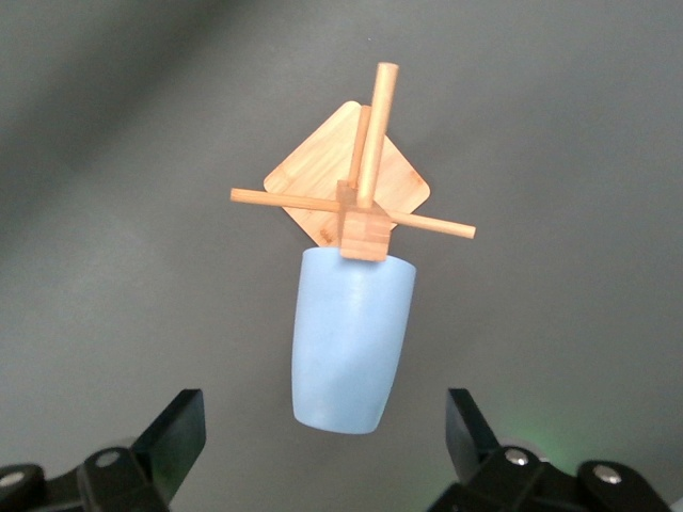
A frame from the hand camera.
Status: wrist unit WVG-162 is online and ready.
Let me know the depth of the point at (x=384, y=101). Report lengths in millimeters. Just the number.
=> 211
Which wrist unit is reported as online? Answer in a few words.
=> WVG-162
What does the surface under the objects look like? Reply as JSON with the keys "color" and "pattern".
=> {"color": "grey", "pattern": "plain"}
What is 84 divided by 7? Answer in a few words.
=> It is 12
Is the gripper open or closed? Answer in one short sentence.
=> The gripper is open.
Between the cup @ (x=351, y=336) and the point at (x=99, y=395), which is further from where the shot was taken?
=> point at (x=99, y=395)
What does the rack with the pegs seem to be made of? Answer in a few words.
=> Light-coloured wood
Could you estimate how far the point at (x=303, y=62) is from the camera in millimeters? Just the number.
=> 509
